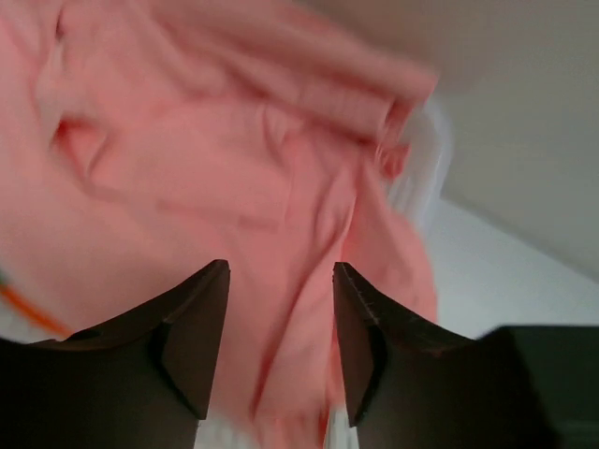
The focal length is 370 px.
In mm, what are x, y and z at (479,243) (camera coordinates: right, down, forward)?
(193, 16, 376)

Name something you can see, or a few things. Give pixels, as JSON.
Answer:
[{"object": "crumpled salmon-pink cloth t-shirt", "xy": [187, 158]}]

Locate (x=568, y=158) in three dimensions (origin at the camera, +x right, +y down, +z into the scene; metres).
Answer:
(0.198, -0.050, 0.260)

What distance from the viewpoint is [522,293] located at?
15.16 inches

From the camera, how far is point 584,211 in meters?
0.309

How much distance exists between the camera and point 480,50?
0.697 ft

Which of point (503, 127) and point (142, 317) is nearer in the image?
point (142, 317)

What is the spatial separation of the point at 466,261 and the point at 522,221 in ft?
0.220

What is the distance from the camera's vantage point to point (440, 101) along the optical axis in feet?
0.855

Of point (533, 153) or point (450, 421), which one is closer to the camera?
point (450, 421)

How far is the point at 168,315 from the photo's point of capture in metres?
0.089

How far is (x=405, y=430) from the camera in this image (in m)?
0.062

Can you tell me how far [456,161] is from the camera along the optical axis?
0.319 m

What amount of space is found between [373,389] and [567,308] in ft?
1.435

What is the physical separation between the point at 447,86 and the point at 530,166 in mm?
101

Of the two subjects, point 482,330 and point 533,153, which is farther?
point 482,330

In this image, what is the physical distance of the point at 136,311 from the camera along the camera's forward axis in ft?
0.306

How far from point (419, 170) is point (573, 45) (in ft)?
0.383
